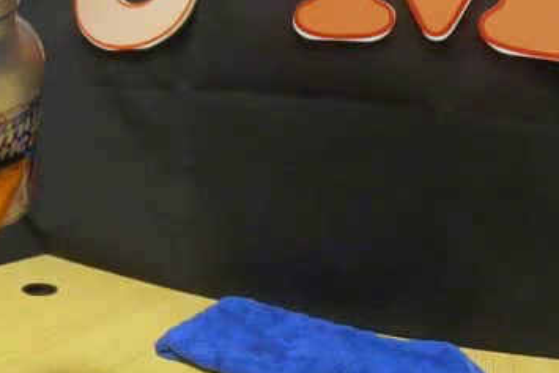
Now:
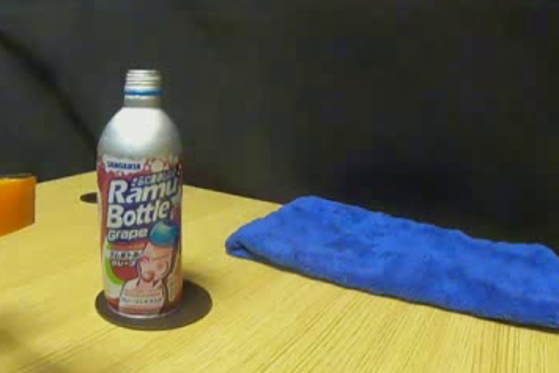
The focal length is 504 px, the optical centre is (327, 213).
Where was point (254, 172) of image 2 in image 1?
[182, 270]
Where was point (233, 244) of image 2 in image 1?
[162, 347]
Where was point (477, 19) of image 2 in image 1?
[388, 130]
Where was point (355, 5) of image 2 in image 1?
[274, 114]
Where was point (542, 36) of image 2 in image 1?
[449, 147]
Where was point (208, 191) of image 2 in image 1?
[142, 283]
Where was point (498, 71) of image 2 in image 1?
[406, 180]
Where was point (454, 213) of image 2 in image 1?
[368, 310]
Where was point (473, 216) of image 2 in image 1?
[386, 313]
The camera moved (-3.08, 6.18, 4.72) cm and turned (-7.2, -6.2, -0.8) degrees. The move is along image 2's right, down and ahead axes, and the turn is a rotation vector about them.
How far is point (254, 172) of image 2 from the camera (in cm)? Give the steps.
Same point in image 1: (182, 270)
Lens distortion: too large to triangulate
Depth by eye ≈ 69.1 cm
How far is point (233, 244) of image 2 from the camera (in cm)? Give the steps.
Same point in image 1: (162, 347)
Lens distortion: too large to triangulate
Depth by eye ≈ 50.2 cm
